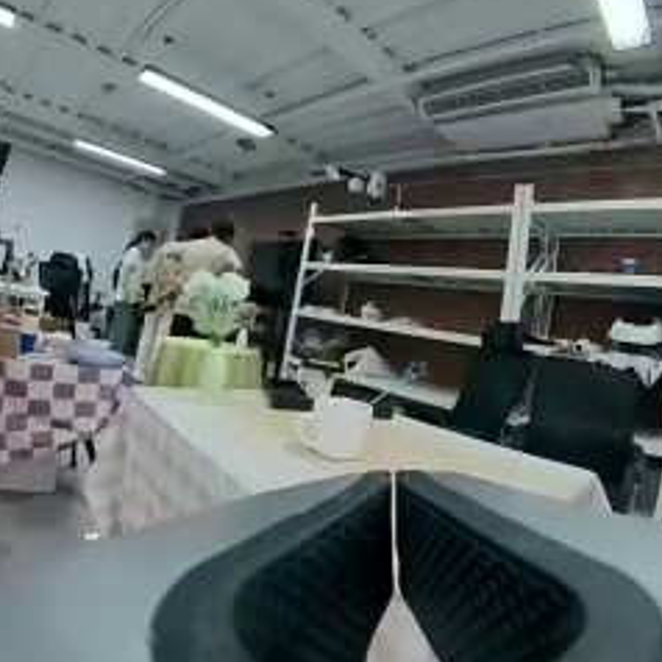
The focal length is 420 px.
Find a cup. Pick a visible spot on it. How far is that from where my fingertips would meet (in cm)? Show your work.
Where the fingertips would meet: pixel (416, 465), depth: about 11.0 cm
Cup: pixel (337, 429), depth: about 63.9 cm
Forward = object depth - fingertip depth = 63.9 - 11.0 = 52.9 cm
Right of the fingertips: about -8.7 cm
Down from the fingertips: about 19.7 cm
Distance = sqrt(forward^2 + right^2 + down^2) = sqrt(52.9^2 + (-8.7)^2 + 19.7^2) = 57.1 cm
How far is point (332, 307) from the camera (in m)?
4.065
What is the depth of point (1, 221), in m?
4.466
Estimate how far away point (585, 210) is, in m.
2.275
